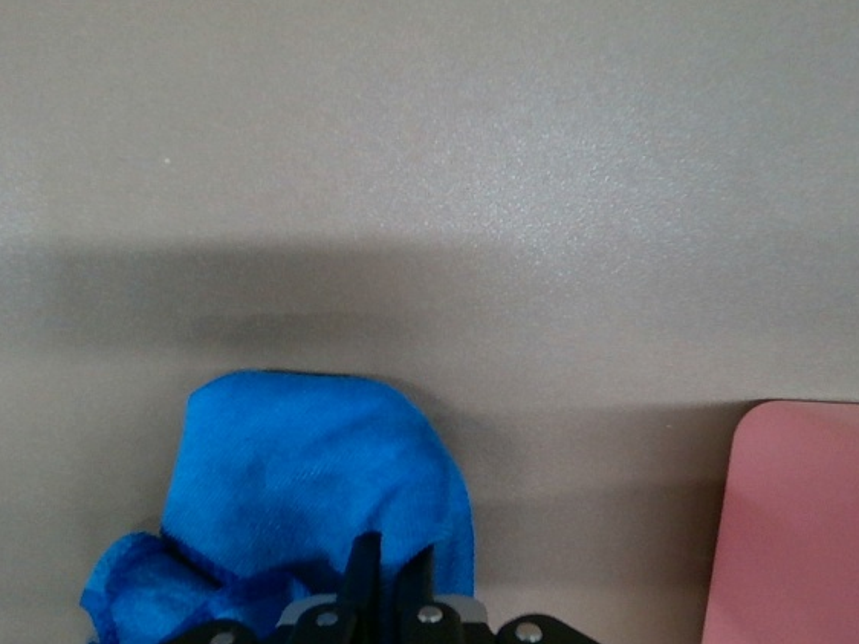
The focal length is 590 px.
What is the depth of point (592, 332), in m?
0.174
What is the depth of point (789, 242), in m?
0.170
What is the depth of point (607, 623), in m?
0.192
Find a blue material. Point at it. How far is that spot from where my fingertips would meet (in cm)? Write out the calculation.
Where the fingertips would meet: pixel (392, 569), depth ≈ 16.4 cm
Blue material: pixel (297, 465), depth ≈ 16.0 cm
Forward = object depth - fingertip depth = 16.0 - 16.4 = -0.4 cm
Right of the fingertips ≈ -2.6 cm
Down from the fingertips ≈ -3.0 cm
Total distance = √(forward² + right² + down²) = √((-0.4)² + (-2.6)² + (-3.0)²) = 4.0 cm
